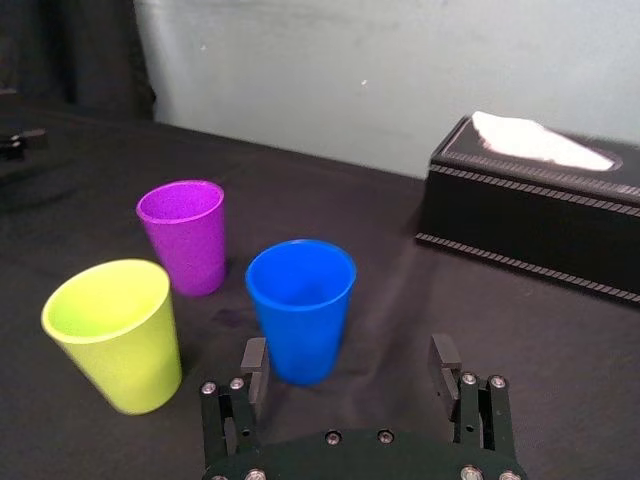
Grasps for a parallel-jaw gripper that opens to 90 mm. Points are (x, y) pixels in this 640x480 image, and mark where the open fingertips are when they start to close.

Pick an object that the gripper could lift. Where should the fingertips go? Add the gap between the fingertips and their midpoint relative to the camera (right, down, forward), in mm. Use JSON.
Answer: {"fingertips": [[40, 368], [193, 302]], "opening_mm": 86, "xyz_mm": [-118, 51, 231]}

